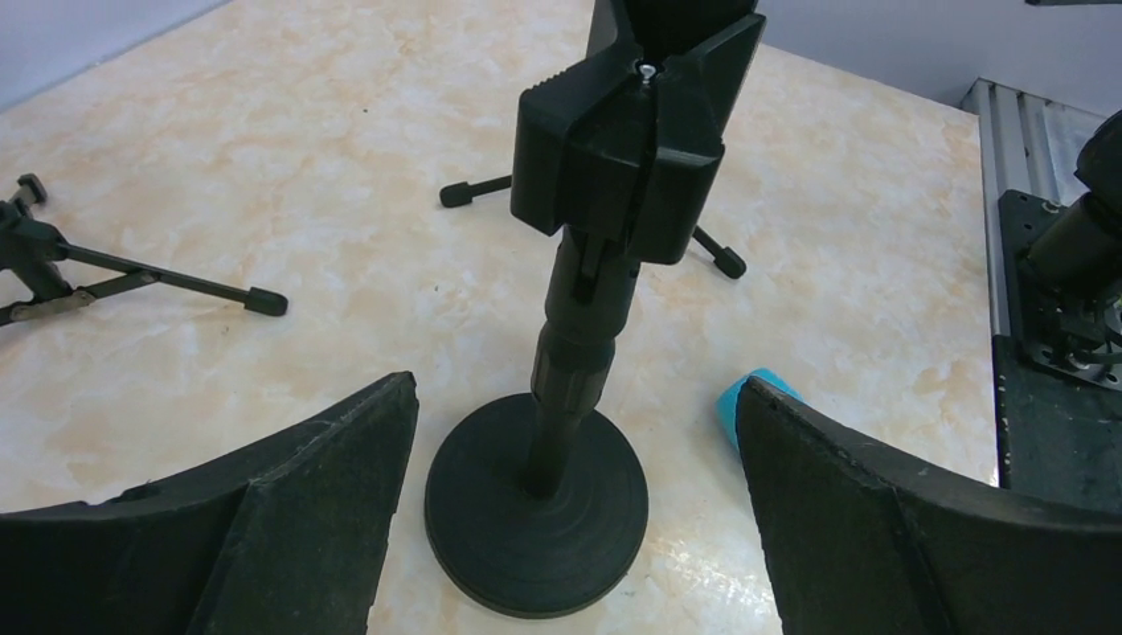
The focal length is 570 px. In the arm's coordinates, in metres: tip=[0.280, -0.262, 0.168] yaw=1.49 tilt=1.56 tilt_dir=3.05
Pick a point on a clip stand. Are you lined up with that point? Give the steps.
Clip stand: pixel (33, 244)
Spot straight below the gripper: (570, 391)
Gap right in the image ≈ -0.249 m
Gap up in the image ≈ 0.119 m
Image right, in the arm's axes = (cos(yaw), sin(yaw)) = (cos(1.49), sin(1.49)) = (0.081, 0.997)
Image up, in the arm's axes = (-sin(yaw), cos(yaw)) = (-0.997, 0.081)
Move = gap right · image right + gap up · image up = -0.249 · (0.081, 0.997) + 0.119 · (-0.997, 0.081) = (-0.139, -0.239) m
New position = tip + move = (0.280, -0.262) + (-0.139, -0.239) = (0.141, -0.501) m
Distance to move = √((-0.139)² + (-0.239)²) = 0.276 m
Lined up (within 0.02 m)? 0.276 ≥ 0.02, so no
